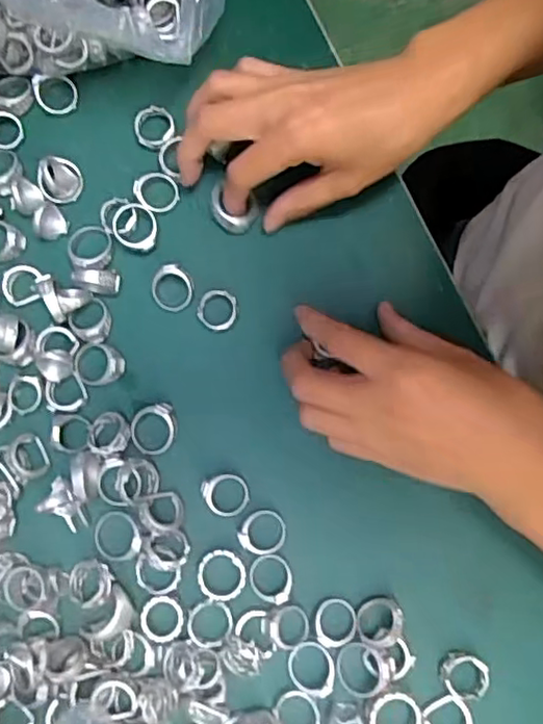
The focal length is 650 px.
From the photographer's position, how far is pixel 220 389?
37.3cm

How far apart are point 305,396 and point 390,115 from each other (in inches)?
5.74

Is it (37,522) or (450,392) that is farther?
(37,522)

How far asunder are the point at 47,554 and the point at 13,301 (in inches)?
5.66

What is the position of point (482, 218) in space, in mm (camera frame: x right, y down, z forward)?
(154, -109, 484)

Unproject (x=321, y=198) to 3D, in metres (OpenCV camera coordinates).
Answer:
(0.026, -0.092, 0.351)

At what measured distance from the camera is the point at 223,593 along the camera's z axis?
35.7cm

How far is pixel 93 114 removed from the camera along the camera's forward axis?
1.278 feet

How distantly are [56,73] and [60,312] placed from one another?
14.7 cm

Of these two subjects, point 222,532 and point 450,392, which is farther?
point 222,532

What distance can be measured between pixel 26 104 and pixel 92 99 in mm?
39

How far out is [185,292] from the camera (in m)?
0.370

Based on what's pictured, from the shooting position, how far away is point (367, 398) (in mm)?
308

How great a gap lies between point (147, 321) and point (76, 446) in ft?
0.262

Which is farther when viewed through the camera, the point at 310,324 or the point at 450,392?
the point at 310,324

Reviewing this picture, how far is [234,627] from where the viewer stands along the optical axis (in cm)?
35.0

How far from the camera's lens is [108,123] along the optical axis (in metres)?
0.389

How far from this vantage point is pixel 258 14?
1.290 ft

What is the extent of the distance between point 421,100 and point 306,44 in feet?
0.378

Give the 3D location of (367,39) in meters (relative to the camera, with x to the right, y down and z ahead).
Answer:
(0.183, -0.634, 1.233)

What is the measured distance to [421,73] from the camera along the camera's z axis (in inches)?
12.73
